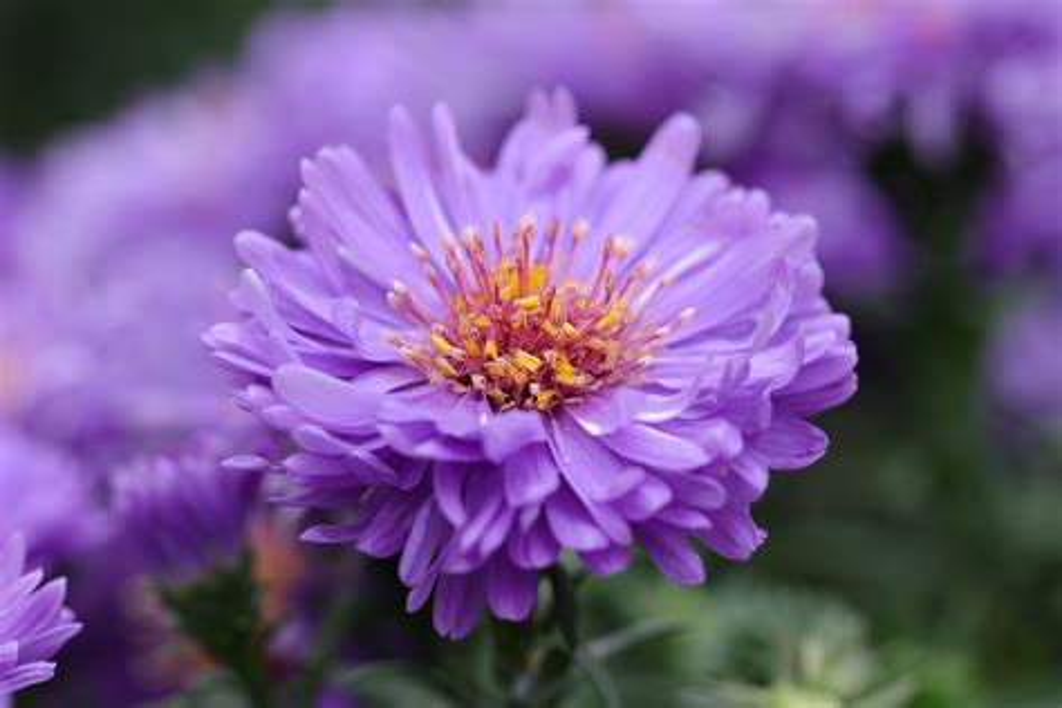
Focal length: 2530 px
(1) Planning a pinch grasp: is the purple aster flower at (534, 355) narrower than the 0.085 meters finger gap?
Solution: Yes
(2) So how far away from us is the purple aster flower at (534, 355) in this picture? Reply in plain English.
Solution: From where the picture was taken, the purple aster flower at (534, 355) is about 15.2 centimeters away.
